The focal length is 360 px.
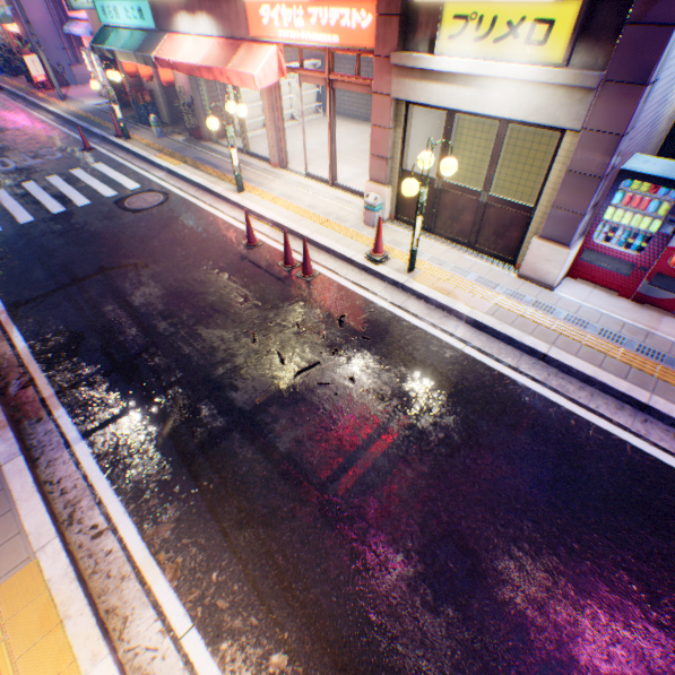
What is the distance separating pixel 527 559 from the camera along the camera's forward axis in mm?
3895

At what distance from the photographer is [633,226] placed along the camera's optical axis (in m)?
6.05

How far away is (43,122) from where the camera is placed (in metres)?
16.8

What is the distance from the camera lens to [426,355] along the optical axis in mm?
6000

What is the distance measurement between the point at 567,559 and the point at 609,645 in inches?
27.6

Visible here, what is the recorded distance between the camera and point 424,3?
599cm

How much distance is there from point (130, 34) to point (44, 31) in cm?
1410

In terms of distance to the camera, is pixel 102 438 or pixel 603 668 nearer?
pixel 603 668

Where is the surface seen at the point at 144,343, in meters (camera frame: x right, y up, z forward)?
(-3.38, -0.10, 6.30)

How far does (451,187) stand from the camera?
7372mm

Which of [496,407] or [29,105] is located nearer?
[496,407]

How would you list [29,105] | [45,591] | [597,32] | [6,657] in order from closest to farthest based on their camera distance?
[6,657] → [45,591] → [597,32] → [29,105]

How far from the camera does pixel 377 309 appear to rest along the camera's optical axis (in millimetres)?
6862

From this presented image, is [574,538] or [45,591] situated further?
[574,538]

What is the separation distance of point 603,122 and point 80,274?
988 centimetres

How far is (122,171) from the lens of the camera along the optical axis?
40.0ft

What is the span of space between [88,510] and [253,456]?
197 centimetres

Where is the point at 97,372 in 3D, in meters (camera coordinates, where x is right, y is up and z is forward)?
(-3.87, -0.56, 5.83)

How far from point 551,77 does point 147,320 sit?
24.9ft

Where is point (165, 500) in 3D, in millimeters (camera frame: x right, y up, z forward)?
(-2077, -1963, 4379)

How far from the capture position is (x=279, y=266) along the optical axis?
794 centimetres

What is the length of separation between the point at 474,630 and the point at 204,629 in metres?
2.59

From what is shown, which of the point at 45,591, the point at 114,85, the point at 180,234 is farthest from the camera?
the point at 114,85
